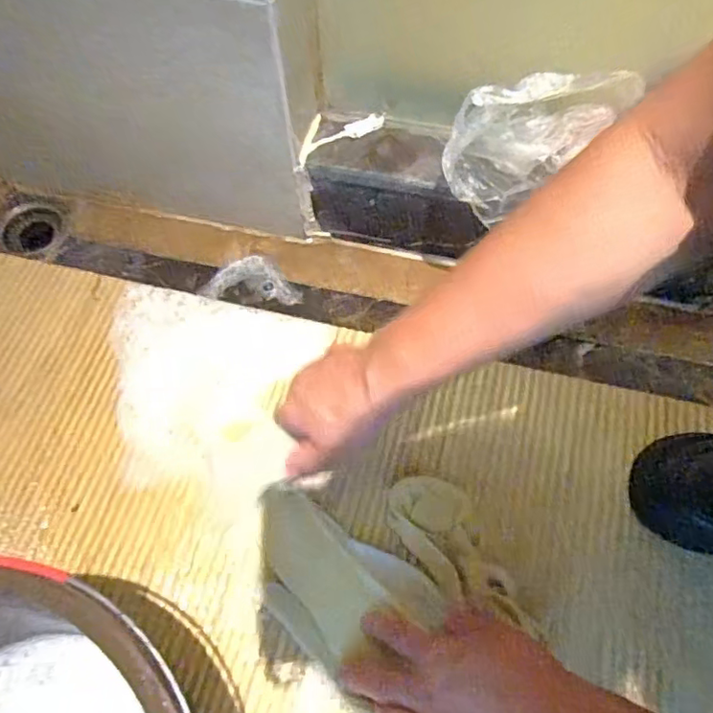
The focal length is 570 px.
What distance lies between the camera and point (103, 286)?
0.594 metres

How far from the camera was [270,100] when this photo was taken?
490mm

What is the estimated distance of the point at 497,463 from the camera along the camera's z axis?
504mm

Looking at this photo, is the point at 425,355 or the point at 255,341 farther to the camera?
the point at 255,341

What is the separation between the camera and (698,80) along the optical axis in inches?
10.09

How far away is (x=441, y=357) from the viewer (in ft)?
1.180

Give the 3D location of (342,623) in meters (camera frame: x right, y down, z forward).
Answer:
(-0.011, 0.207, 0.446)

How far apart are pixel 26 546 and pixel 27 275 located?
0.919 ft

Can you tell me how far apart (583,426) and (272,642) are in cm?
32.3

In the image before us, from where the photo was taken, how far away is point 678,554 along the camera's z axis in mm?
469

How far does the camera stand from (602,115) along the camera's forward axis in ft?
1.543

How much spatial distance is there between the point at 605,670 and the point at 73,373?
517mm

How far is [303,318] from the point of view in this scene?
57.4 cm

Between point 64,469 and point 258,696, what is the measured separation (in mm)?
252

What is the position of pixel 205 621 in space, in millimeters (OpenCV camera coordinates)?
(-119, 209, 453)

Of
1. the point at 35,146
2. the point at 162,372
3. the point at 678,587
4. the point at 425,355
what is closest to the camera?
the point at 425,355

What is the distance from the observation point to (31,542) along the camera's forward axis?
0.475m

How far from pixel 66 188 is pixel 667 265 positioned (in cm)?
63.1

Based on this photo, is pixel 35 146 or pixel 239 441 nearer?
pixel 239 441

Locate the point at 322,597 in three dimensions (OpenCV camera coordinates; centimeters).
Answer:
(-2.7, 19.1, 45.5)

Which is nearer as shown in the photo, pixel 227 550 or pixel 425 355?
pixel 425 355

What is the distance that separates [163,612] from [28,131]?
1.671ft

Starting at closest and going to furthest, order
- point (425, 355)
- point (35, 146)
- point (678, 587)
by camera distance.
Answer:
point (425, 355) → point (678, 587) → point (35, 146)
